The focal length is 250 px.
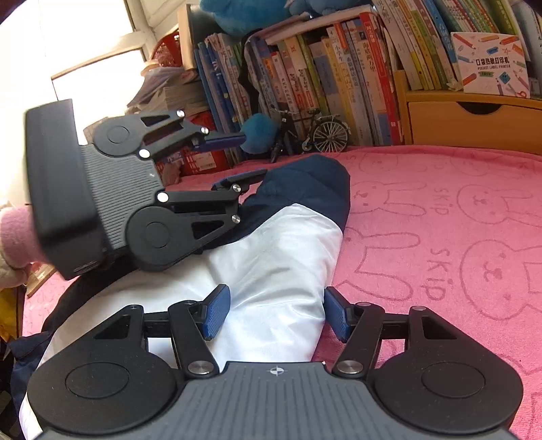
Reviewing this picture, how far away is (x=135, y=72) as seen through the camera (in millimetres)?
661

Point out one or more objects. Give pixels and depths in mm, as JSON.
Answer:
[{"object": "navy cuff", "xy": [314, 182], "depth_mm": 211}, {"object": "pink towel", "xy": [440, 237], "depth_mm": 178}, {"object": "white sleeve", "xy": [271, 270], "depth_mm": 133}]

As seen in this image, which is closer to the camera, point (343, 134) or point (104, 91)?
point (343, 134)

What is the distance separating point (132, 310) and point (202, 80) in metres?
0.490

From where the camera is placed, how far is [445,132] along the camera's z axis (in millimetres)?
286

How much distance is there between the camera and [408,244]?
0.610 feet

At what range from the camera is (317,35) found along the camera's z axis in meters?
0.338

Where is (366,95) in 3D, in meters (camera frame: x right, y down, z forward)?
(0.147, -0.226, 0.357)

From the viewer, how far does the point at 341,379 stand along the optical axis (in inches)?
2.05

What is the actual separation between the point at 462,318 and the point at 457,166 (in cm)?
22.7

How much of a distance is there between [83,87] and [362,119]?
0.810 metres

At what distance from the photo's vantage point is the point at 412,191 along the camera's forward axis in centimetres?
24.5

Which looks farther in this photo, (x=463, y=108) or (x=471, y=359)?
(x=463, y=108)

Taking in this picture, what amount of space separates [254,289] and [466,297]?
0.442 feet

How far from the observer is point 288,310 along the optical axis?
116mm

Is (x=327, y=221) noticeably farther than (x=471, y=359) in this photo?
Yes

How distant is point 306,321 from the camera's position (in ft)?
0.374

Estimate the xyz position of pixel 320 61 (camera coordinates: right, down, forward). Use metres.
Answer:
(0.078, -0.301, 0.369)
